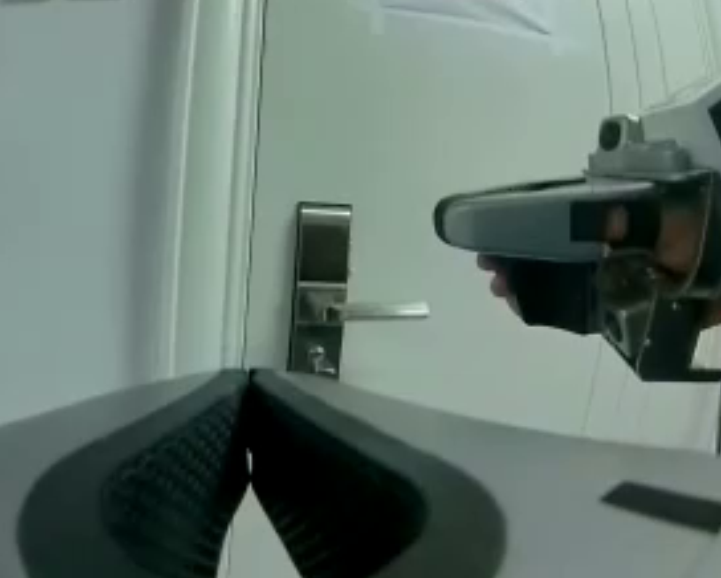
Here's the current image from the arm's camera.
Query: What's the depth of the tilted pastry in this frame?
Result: I don't see any tilted pastry in this image.
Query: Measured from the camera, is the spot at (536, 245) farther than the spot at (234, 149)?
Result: no
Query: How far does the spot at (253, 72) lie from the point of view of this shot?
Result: approx. 45.3cm
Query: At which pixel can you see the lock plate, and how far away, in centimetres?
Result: (324, 292), 53.1cm
